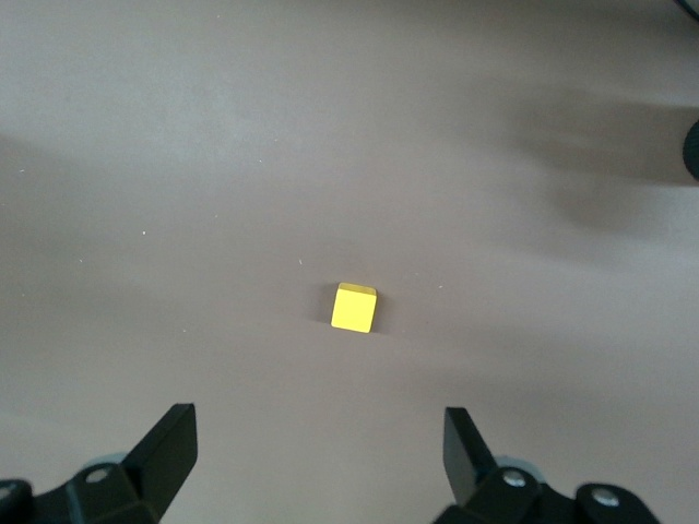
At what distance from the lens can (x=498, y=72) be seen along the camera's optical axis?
20.94 inches

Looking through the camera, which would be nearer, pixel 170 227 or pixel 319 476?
pixel 170 227

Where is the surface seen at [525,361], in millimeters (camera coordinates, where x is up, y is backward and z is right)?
(-135, -580, 239)

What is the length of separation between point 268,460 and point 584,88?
0.667 meters

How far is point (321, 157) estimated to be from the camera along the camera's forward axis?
558 mm

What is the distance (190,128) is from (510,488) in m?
0.576

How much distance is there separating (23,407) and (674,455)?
94.8cm

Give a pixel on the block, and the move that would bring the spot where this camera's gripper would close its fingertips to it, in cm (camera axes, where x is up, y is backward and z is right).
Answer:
(355,307), offset (0.5, -36.7, 1.5)

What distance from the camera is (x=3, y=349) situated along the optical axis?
0.619 meters

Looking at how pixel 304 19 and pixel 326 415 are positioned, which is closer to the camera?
pixel 304 19

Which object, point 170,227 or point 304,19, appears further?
point 170,227

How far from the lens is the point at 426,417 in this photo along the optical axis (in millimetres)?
599

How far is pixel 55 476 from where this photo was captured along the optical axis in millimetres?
644

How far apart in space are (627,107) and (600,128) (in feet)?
0.133

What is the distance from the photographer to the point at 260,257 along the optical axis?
0.580 m

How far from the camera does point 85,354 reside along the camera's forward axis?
0.614 m

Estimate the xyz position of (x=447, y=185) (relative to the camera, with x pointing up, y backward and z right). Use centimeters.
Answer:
(10.3, -55.4, 12.4)

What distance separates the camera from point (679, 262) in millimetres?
551
